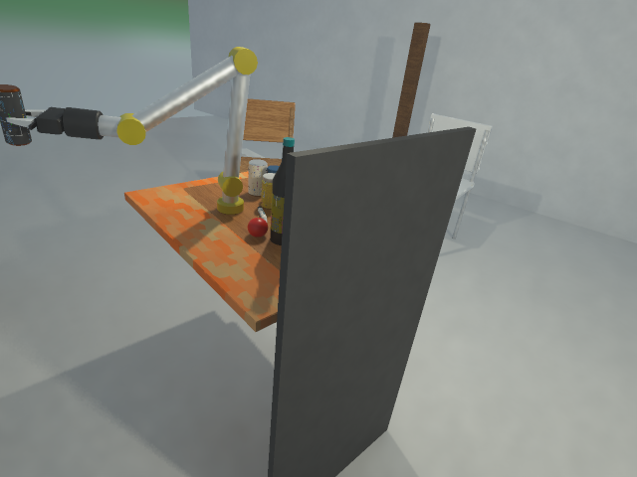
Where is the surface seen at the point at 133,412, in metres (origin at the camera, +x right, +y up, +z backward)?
(-0.671, -0.635, -1.371)

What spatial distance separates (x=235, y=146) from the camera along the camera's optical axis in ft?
3.77

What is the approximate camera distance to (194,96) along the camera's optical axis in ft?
3.32

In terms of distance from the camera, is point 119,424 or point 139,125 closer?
point 139,125

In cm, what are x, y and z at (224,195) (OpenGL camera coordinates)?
(-30.5, 14.0, -122.2)

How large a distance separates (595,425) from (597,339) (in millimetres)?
638

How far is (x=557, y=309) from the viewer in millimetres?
2199

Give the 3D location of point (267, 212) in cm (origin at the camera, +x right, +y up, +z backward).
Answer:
(-17.4, 9.0, -128.1)

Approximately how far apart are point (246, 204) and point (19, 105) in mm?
654

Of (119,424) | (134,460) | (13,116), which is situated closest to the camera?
(13,116)

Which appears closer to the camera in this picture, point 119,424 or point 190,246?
point 190,246

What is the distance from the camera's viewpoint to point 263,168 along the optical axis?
134.3 centimetres

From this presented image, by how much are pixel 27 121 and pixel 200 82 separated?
41.2 cm

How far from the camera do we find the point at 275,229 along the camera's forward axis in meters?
1.07

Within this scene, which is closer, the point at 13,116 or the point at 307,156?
the point at 307,156

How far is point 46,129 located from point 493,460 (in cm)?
171.3

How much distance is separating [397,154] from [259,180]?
74.3 cm

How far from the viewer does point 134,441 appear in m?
1.28

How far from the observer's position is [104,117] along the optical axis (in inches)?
37.22

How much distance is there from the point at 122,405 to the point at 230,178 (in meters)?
0.95

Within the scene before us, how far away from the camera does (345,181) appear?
2.105 feet

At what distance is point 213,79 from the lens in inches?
40.14

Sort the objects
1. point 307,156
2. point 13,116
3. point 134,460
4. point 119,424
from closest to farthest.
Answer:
point 307,156 < point 13,116 < point 134,460 < point 119,424
